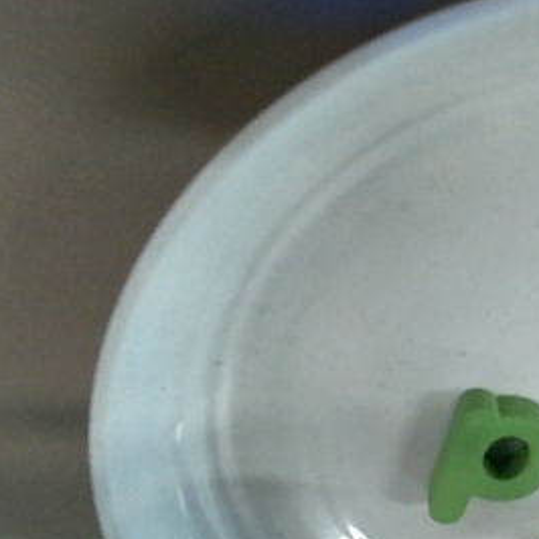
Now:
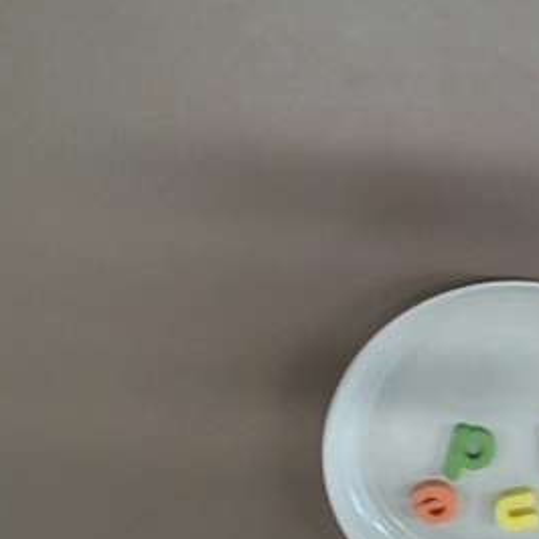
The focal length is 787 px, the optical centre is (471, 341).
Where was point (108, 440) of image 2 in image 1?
out of view
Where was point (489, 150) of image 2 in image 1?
out of view
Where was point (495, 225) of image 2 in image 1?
out of view
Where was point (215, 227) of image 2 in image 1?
out of view
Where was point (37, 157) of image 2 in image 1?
out of view
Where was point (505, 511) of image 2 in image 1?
out of view
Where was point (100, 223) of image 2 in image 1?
out of view
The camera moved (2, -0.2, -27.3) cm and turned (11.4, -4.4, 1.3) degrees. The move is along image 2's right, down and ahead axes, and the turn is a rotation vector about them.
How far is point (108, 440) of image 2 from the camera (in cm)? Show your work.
In image 1: out of view, so can't triangulate
Depth by eye ≈ 43.8 cm
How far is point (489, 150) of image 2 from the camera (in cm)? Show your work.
In image 1: out of view, so can't triangulate
Depth by eye ≈ 40.2 cm
